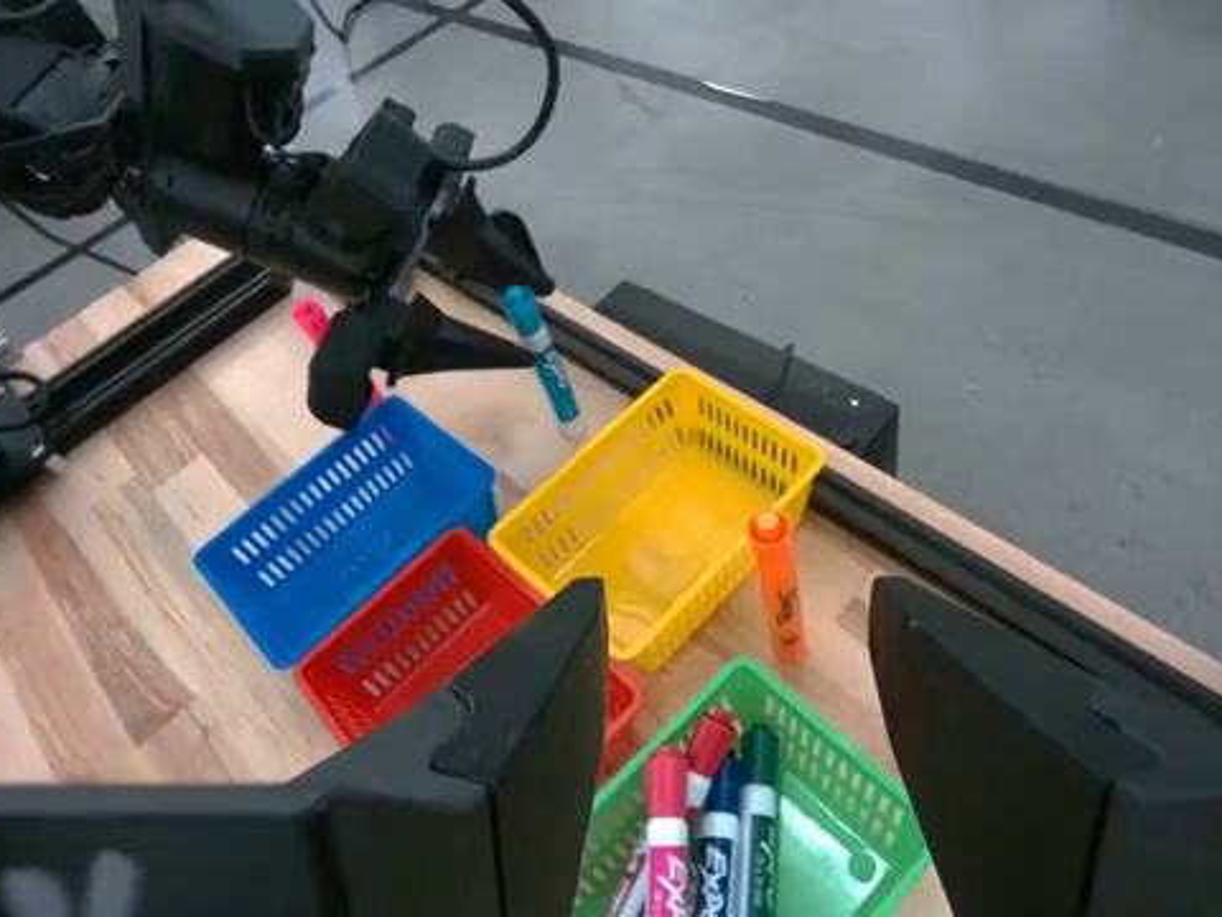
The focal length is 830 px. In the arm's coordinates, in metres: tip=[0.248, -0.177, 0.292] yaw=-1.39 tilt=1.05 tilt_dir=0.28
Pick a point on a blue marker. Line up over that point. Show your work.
Blue marker: pixel (523, 314)
Where the gripper would land: below the picture
Error right in the picture ≈ -0.125 m
Error up in the picture ≈ 0.312 m
Picture right, in the arm's axes = (cos(yaw), sin(yaw)) = (cos(-1.39), sin(-1.39)) = (0.180, -0.984)
Picture up, in the arm's axes = (-sin(yaw), cos(yaw)) = (0.984, 0.180)
Move = error right × picture right + error up × picture up = -0.125 × (0.180, -0.984) + 0.312 × (0.984, 0.180) = (0.285, 0.179) m
New position = tip + move = (0.248, -0.177) + (0.285, 0.179) = (0.533, 0.002) m
Length of the move = √(0.285² + 0.179²) = 0.337 m
Lined up to begin with (within 0.02 m)? 0.337 ≥ 0.02, so no
